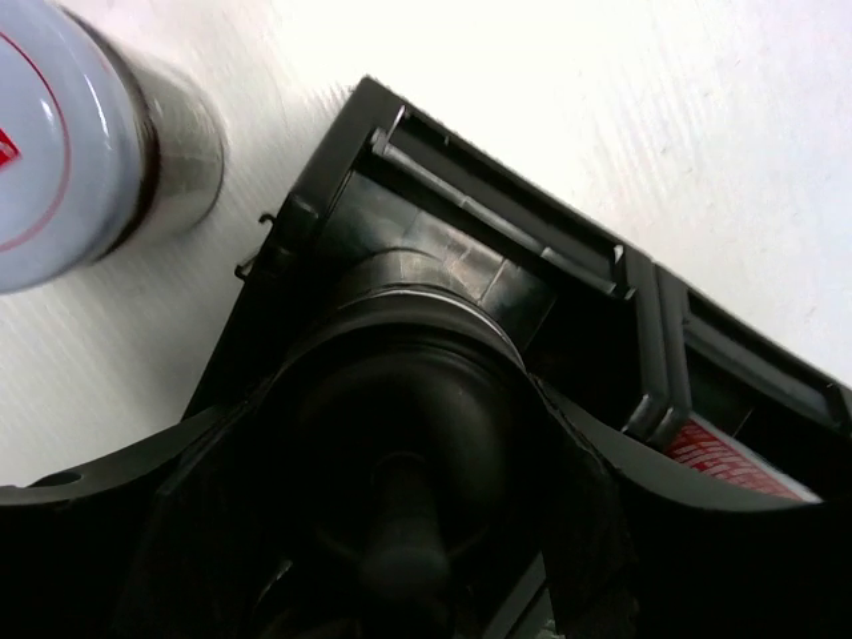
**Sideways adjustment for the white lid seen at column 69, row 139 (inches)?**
left 2.3 in

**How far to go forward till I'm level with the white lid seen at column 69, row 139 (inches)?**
0.2 in

